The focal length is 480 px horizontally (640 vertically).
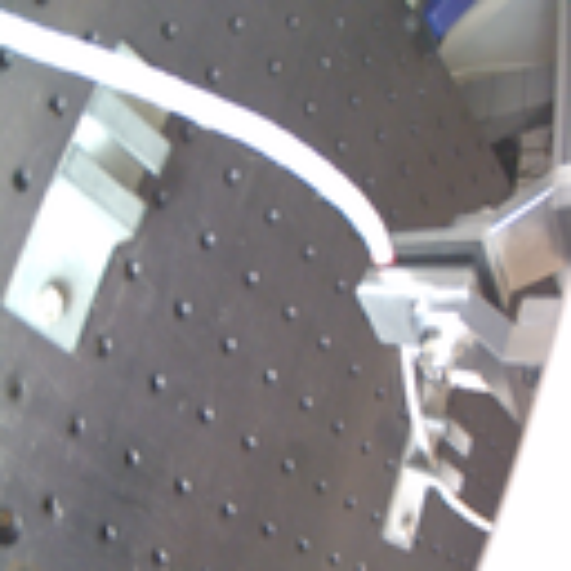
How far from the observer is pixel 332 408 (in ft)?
0.79

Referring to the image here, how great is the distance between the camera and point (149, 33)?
0.594 ft

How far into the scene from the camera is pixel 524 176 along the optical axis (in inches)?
54.21

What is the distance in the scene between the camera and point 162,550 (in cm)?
18.4

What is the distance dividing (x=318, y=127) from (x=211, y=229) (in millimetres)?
76

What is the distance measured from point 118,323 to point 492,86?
2.835 ft

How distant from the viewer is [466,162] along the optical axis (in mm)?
327

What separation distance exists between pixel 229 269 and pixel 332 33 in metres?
0.12

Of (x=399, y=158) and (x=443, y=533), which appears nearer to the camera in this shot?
(x=399, y=158)

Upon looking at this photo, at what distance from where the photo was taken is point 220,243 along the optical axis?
0.663 feet

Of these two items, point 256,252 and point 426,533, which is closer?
point 256,252

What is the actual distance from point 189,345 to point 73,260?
5.5 centimetres

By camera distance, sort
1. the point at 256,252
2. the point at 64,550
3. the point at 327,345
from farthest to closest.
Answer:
1. the point at 327,345
2. the point at 256,252
3. the point at 64,550

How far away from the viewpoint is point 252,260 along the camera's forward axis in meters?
0.21

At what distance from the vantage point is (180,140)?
19.0 cm

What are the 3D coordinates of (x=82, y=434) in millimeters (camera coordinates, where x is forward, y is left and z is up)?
(164, 75, -41)

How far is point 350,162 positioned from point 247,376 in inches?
4.11

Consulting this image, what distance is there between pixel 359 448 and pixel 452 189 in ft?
0.51

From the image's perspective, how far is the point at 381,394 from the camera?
0.879 feet

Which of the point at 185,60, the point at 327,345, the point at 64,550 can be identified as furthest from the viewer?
the point at 327,345

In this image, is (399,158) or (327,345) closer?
(327,345)

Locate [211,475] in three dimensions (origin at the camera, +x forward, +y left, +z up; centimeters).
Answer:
(19.8, 3.1, -6.0)

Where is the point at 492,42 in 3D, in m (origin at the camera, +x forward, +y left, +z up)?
(0.975, -0.486, 0.428)
